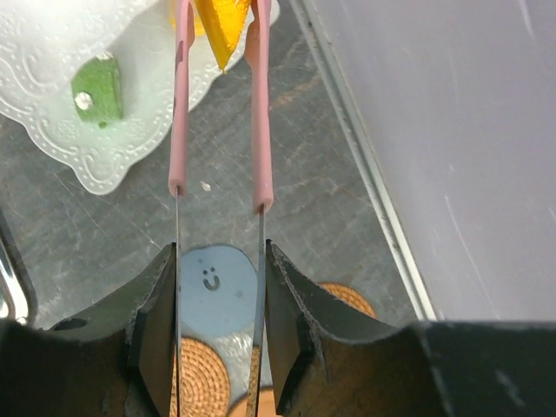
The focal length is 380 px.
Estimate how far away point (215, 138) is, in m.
0.359
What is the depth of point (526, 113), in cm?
24.2
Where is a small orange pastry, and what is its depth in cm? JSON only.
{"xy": [223, 22], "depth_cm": 16.4}
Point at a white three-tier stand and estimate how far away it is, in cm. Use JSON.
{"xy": [35, 53], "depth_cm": 20.2}
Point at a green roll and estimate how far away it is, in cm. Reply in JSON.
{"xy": [96, 89], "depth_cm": 29.9}
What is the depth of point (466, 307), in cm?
35.6
